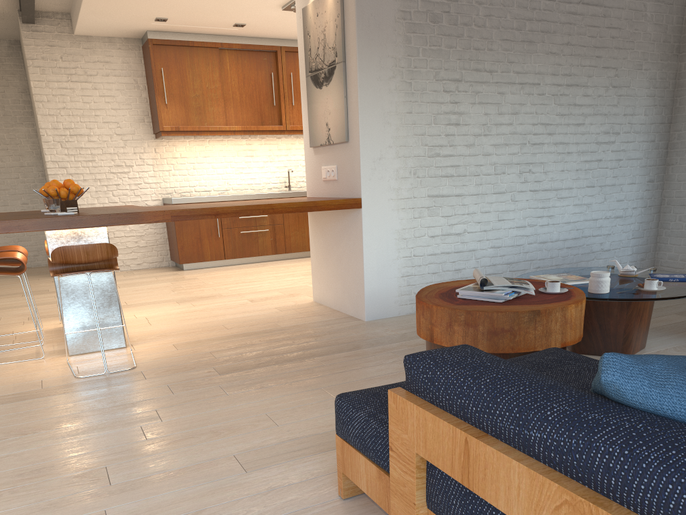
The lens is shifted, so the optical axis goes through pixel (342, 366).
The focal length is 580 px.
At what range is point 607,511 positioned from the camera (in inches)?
36.8

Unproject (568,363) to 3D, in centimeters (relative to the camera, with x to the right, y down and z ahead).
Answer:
(78, -1, 201)

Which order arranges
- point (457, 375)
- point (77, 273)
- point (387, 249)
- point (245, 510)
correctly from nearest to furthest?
point (457, 375)
point (245, 510)
point (77, 273)
point (387, 249)

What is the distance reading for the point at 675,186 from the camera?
18.2 feet

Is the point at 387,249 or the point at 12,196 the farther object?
the point at 12,196

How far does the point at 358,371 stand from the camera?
336 cm

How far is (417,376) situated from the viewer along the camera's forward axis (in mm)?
1427

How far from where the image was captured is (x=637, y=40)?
16.5 feet

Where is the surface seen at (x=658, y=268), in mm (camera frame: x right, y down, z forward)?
(3162, -981, 5859)

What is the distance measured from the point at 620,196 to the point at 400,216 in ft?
7.89

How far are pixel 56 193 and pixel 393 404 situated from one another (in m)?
3.47

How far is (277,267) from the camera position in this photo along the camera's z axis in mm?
7519

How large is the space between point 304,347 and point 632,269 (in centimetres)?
211

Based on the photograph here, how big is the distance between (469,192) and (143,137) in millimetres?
4850

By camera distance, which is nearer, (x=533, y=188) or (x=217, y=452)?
(x=217, y=452)

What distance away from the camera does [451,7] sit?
4.18 metres

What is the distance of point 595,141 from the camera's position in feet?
16.8

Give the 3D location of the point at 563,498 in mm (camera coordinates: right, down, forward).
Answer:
(383, 230, 1017)

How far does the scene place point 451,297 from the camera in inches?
120

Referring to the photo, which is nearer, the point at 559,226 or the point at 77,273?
the point at 77,273

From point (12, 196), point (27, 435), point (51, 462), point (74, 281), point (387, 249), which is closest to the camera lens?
point (51, 462)

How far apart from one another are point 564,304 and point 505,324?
1.05ft

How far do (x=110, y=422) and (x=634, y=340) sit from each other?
113 inches
